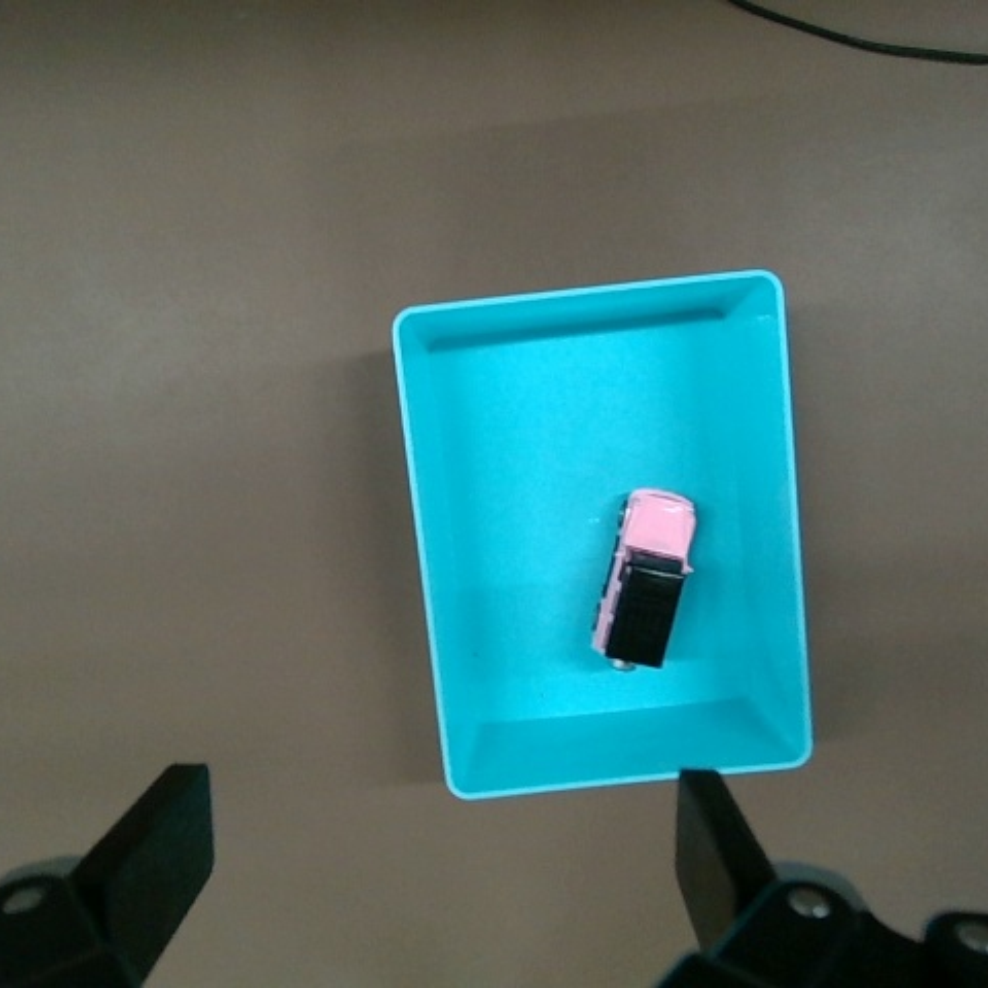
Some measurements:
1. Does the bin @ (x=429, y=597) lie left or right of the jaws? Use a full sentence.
With the gripper as reference, the bin @ (x=429, y=597) sits to the left.
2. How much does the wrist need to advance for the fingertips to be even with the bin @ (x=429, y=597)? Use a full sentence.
The along-axis distance from the fingertips to the bin @ (x=429, y=597) works out to 34.9 centimetres.
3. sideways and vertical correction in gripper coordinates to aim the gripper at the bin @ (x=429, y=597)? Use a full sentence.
The in-plane displacement from the gripper axis to the bin @ (x=429, y=597) amounts to 3.5 centimetres to the left and 4.6 centimetres down.
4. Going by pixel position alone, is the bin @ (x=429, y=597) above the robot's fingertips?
Yes.
